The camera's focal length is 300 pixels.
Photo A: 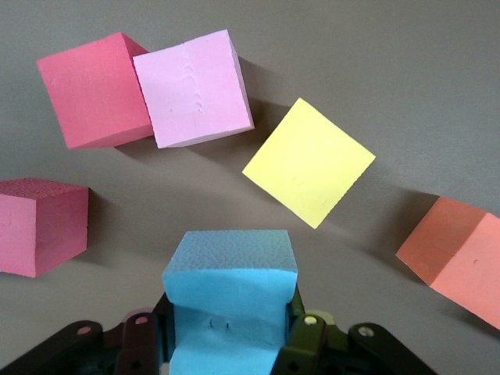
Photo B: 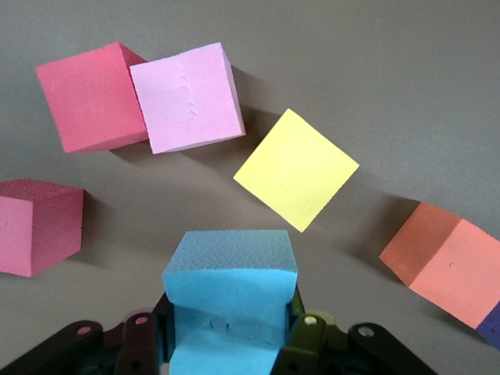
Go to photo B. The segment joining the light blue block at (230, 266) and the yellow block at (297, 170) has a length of ten centimetres.
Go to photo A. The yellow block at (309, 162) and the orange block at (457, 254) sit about twelve centimetres from each other.
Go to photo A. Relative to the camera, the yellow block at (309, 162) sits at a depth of nineteen centimetres.
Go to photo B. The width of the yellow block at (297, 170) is six centimetres.
